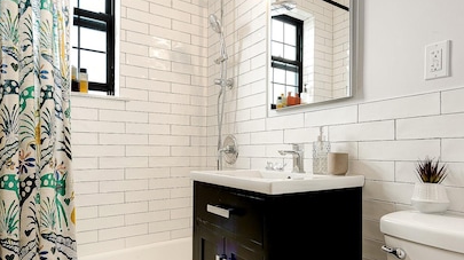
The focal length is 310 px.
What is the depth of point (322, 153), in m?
1.41
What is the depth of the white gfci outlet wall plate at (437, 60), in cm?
105.9
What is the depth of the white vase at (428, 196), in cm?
99.5
